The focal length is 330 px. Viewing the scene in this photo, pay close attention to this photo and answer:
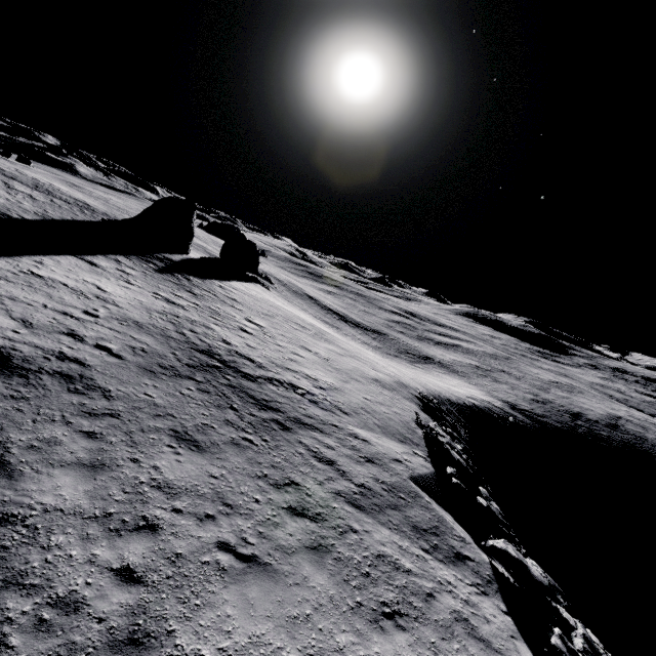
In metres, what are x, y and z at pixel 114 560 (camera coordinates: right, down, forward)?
(-4.11, 4.47, 6.31)

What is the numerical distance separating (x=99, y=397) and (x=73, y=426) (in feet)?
5.20

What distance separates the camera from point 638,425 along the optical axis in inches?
2943

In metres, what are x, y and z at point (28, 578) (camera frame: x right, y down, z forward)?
(-5.06, 4.23, 5.53)

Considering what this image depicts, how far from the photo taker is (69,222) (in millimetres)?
28594

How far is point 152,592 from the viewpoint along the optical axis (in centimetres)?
605

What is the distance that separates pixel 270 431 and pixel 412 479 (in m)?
6.14

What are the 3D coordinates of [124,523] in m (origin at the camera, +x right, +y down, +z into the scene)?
(-4.37, 4.19, 7.04)

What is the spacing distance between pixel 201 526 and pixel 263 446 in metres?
3.83

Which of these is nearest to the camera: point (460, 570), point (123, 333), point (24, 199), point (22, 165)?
point (460, 570)

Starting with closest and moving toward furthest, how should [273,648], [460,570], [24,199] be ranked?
[273,648] < [460,570] < [24,199]

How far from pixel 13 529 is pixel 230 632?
4438 mm

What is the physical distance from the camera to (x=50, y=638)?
5.00 metres

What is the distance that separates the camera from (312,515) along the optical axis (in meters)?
9.29

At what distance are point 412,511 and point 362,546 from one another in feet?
10.4

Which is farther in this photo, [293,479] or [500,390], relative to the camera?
[500,390]

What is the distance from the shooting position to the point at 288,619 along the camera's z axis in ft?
21.3

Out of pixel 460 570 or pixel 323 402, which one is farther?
pixel 323 402

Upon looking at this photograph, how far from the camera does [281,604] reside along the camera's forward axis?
6715mm

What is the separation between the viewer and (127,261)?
86.0ft

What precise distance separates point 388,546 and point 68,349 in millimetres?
12729

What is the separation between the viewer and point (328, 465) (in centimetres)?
1177

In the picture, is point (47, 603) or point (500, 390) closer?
point (47, 603)
